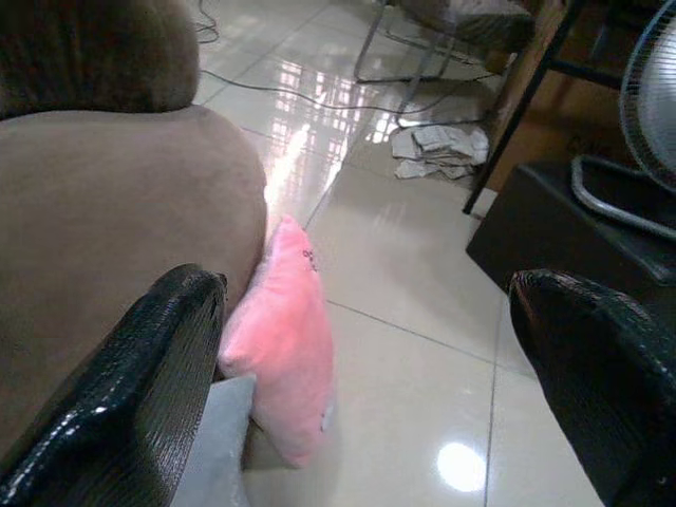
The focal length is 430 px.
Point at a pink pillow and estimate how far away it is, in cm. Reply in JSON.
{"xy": [276, 338], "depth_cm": 53.9}
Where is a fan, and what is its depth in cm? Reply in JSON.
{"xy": [649, 83], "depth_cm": 75.6}
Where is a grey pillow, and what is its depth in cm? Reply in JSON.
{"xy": [209, 483], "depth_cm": 43.4}
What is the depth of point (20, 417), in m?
0.400
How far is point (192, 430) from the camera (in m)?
0.086
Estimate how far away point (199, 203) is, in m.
0.594
